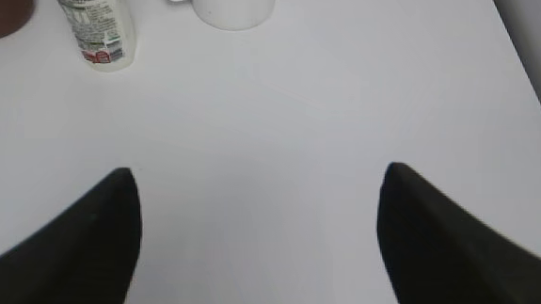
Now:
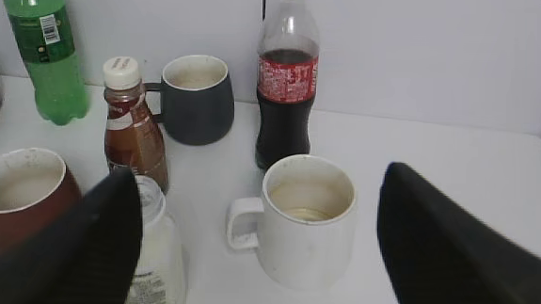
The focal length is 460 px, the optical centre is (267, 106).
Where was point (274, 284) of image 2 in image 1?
[211, 27]
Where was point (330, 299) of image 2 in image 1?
[259, 32]
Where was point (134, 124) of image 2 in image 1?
out of view
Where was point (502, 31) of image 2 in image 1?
out of view
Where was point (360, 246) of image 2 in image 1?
out of view
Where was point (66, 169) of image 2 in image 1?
out of view
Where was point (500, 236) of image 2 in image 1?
on the gripper
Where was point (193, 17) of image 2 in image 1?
out of view
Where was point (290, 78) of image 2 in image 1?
out of view
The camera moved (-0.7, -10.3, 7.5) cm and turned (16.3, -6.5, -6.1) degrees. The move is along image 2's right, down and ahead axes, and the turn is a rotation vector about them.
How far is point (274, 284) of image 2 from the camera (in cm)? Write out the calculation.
In image 1: (211, 27)
Lens distortion: small
Without the rotation = (211, 27) rotated by (-16.3, 6.5, 6.1) degrees = (266, 156)
Shift in y = 156 − 284 = -128 px
Pixels from centre = 156 − 106 = 50 px
Depth = (focal length × move down − pixels from centre × move ahead) / shift = (460 × (-10.3) − 50 × 7.5) / (-128) = (-4738 − 375) / (-128) = -5113 / (-128) = 39.9 cm
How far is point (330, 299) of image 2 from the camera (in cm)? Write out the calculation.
In image 1: (259, 32)
Lens distortion: small
Without the rotation = (259, 32) rotated by (-16.3, 6.5, 6.1) degrees = (312, 166)
Shift in y = 166 − 299 = -133 px
Pixels from centre = 166 − 106 = 60 px
Depth = (focal length × move down − pixels from centre × move ahead) / shift = (460 × (-10.3) − 60 × 7.5) / (-133) = (-4738 − 450) / (-133) = -5188 / (-133) = 39.0 cm
